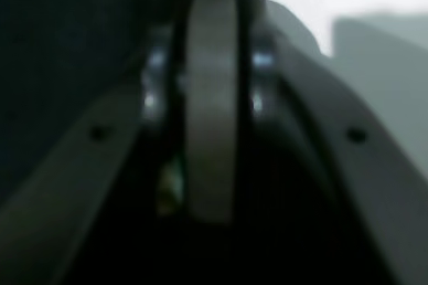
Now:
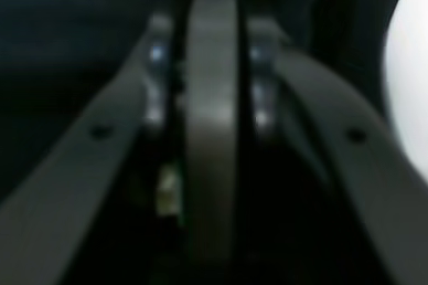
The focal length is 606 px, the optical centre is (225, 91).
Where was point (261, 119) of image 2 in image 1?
moved
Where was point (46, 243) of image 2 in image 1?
on the gripper
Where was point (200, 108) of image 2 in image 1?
moved
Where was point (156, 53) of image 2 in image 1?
on the gripper
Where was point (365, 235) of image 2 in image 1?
on the gripper
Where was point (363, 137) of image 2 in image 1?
on the gripper
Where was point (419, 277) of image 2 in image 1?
on the gripper
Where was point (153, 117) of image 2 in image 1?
on the gripper
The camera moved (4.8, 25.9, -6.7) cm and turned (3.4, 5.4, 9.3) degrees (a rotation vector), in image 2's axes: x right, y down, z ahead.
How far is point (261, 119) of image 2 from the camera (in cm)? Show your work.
Same point in image 1: it moved, so can't triangulate
Depth ≈ 9.7 cm
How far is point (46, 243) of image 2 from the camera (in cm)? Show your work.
Same point in image 1: it moves with the camera, so can't triangulate
Depth ≈ 6.6 cm
